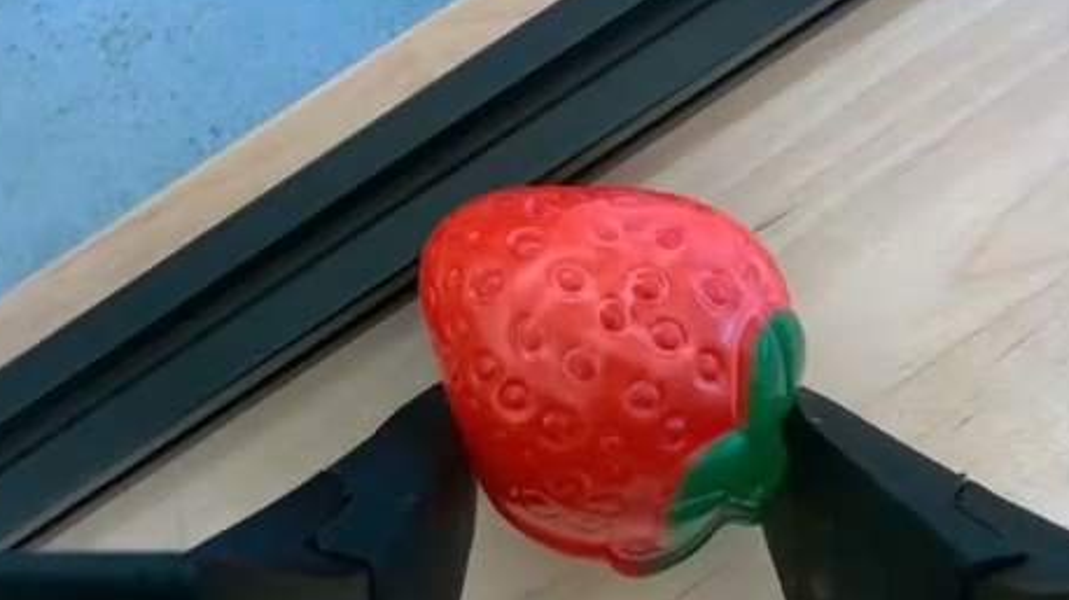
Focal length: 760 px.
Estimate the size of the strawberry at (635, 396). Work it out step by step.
True span: about 4.6 cm
Endpoints: (565, 185), (688, 554)
Span in the image = sqrt((688 - 565)^2 + (554 - 185)^2) = 389 px
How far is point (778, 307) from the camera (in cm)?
8.6
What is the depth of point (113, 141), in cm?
98.4
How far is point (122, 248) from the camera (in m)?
0.117
